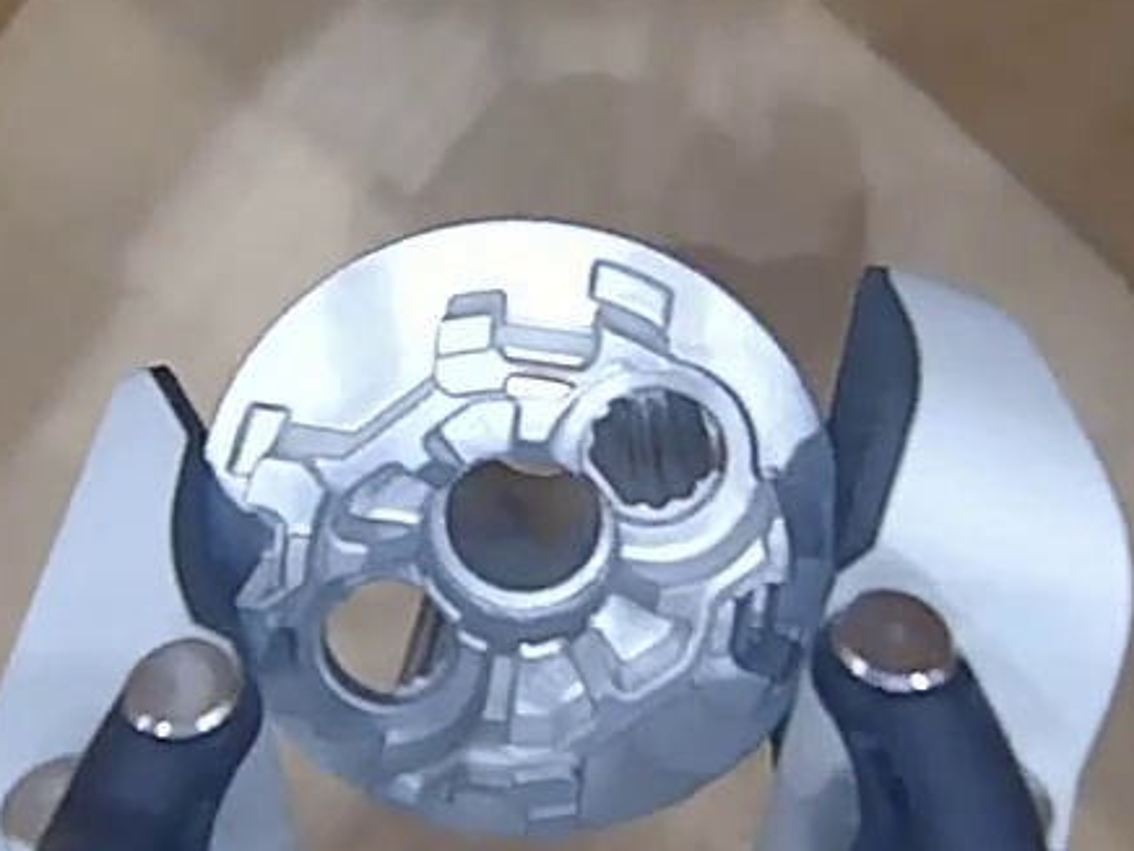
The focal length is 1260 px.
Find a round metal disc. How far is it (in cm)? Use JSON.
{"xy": [505, 568], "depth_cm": 10.4}
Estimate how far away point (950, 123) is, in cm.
20.1
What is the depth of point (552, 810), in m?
0.109
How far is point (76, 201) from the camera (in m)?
0.216
